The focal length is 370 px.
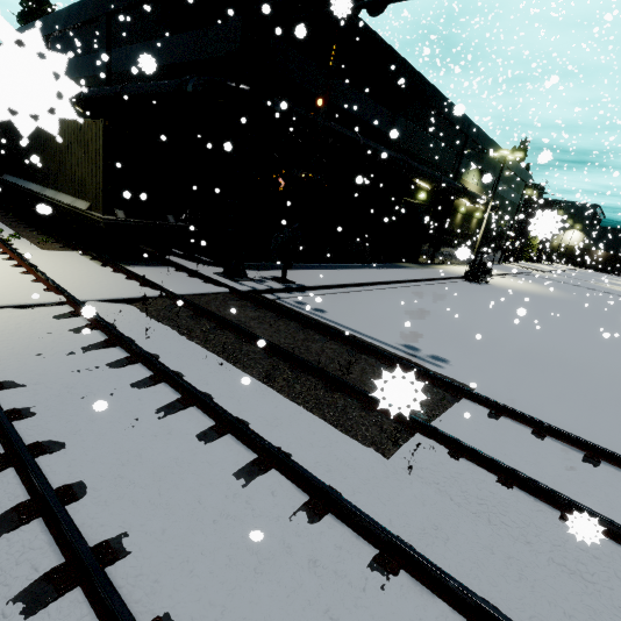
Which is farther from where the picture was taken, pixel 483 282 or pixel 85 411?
pixel 483 282

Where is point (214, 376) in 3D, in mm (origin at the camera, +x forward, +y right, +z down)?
(6254, -1637, 1135)

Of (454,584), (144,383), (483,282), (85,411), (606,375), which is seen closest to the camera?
(454,584)

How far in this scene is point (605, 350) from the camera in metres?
14.3

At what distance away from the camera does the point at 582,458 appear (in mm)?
5975

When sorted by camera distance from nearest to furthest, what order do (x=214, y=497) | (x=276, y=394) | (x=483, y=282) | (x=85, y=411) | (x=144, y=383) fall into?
(x=214, y=497) → (x=85, y=411) → (x=144, y=383) → (x=276, y=394) → (x=483, y=282)

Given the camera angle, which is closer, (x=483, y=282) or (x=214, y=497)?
(x=214, y=497)

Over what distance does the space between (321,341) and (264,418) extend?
3.93 metres

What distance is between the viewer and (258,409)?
5.48 m

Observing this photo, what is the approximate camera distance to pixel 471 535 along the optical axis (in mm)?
3926

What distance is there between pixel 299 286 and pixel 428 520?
10517mm

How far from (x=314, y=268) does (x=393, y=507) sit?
15.3m

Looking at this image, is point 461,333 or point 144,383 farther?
point 461,333

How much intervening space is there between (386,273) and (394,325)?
382 inches

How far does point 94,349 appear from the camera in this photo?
629cm

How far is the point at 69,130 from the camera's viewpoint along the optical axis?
12.5 meters

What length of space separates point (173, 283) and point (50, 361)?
18.5 feet

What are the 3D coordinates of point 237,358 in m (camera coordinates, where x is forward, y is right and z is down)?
(7.28, -1.44, 0.97)

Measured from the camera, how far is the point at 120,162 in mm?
11433

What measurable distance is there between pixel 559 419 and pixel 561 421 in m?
0.11

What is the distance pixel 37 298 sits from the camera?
25.5ft

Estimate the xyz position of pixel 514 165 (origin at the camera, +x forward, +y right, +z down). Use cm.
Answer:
(4018, 2128, -1497)

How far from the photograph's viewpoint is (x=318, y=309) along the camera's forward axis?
40.1 ft
